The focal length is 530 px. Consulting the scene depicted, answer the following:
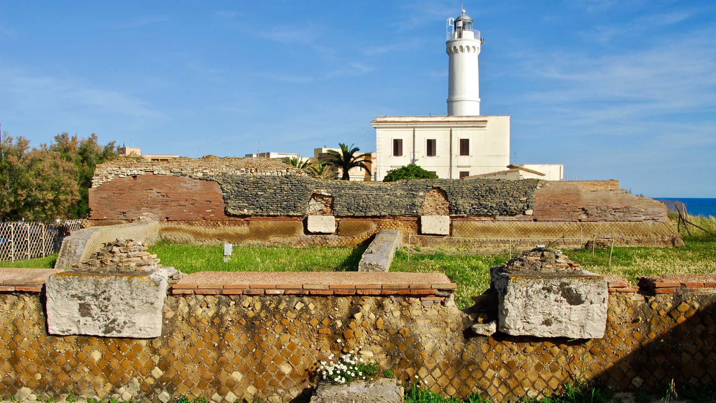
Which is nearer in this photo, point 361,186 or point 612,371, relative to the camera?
point 612,371

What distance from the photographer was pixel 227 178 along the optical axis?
14.2m

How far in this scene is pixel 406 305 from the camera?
3826 millimetres

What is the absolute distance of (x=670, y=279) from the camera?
3895 mm

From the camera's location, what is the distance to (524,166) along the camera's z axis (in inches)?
1377

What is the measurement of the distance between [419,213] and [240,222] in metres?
4.84

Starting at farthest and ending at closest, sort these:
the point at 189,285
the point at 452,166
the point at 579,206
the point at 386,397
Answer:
the point at 452,166, the point at 579,206, the point at 189,285, the point at 386,397

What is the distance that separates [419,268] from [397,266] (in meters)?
0.43

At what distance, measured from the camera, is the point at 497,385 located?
371 centimetres

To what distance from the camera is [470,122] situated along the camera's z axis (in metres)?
34.6

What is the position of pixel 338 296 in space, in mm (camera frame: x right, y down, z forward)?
(-137, 682, 3822)

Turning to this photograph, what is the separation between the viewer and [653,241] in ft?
46.0

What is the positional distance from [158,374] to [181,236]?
430 inches

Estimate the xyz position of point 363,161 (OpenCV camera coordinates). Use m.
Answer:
(0.35, -2.56, 33.69)

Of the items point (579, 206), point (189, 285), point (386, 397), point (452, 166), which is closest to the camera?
point (386, 397)

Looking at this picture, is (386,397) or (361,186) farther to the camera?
(361,186)

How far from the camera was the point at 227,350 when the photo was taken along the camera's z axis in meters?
3.81

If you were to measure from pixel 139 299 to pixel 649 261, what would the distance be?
10.1 meters

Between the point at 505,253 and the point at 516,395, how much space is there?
9.54m

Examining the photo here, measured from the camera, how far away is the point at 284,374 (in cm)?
377

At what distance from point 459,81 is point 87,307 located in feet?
118

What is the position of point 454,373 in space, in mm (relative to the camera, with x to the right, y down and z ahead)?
(677, 1210, 3727)
